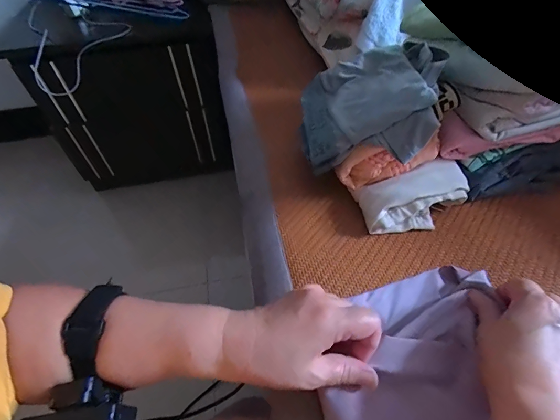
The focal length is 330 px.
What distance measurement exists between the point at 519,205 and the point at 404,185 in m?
0.15

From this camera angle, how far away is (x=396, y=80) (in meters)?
0.37

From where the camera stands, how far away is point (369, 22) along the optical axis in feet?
1.72

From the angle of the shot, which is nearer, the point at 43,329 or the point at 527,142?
the point at 43,329

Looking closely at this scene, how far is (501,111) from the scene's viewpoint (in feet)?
1.18

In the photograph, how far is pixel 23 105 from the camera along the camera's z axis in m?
1.19

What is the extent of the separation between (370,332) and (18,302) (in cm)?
26.4

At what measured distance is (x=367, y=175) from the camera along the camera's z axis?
1.293ft

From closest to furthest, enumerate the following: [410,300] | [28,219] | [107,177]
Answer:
[410,300]
[107,177]
[28,219]

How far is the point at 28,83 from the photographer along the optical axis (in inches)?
41.80

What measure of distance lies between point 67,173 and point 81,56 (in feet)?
2.51

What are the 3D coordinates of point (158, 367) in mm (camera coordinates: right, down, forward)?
(-86, 111, 230)

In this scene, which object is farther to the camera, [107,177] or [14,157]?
[14,157]

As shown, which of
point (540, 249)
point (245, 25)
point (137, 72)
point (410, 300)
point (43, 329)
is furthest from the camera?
point (137, 72)

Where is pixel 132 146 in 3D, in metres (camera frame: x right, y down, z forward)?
(-0.462, -0.199, 1.026)

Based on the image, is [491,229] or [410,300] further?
[491,229]

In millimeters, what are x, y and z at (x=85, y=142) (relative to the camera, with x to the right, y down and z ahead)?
(-562, -196, 946)

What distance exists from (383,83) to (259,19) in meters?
0.55

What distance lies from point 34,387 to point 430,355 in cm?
30.0

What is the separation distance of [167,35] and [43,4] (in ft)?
1.24

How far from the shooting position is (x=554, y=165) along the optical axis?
1.337ft

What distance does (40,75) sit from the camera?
0.76 meters

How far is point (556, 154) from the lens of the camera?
0.41 m
